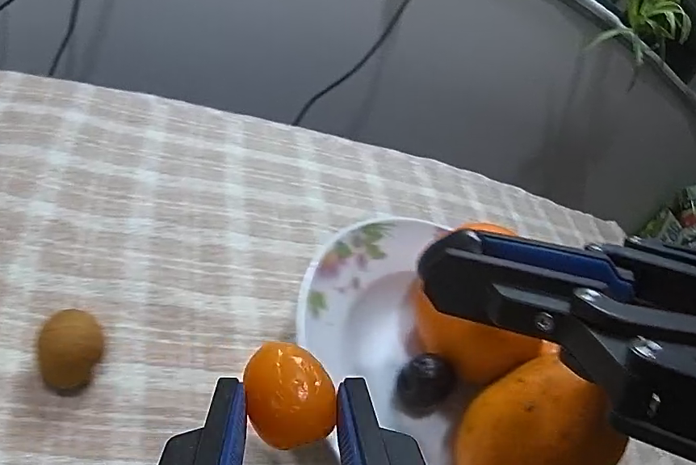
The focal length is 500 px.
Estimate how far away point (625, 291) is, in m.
0.129
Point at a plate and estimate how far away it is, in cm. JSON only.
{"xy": [357, 287], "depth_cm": 22.1}
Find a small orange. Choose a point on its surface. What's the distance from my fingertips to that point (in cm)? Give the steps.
Where the fingertips would meet: at (290, 396), depth: about 13.1 cm
Small orange: at (290, 390), depth: about 11.8 cm
Ahead = object depth - fingertip depth = 11.8 - 13.1 = -1.3 cm
Right of the fingertips: about 0.0 cm
Down from the fingertips: about -0.5 cm
Total distance = sqrt(ahead^2 + right^2 + down^2) = sqrt((-1.3)^2 + 0.0^2 + (-0.5)^2) = 1.4 cm
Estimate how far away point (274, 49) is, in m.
0.440
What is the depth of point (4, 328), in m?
0.164
